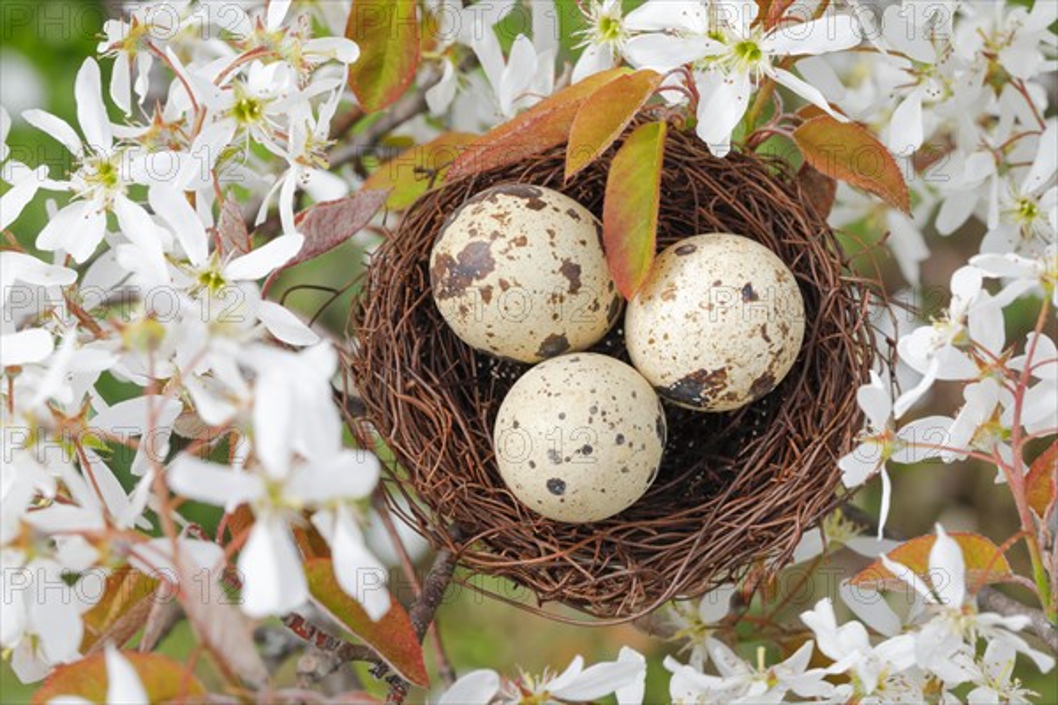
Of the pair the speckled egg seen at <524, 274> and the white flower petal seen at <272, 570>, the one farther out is the speckled egg.
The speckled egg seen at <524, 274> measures three centimetres across.
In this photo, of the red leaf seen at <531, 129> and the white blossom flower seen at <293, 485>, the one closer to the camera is the white blossom flower.
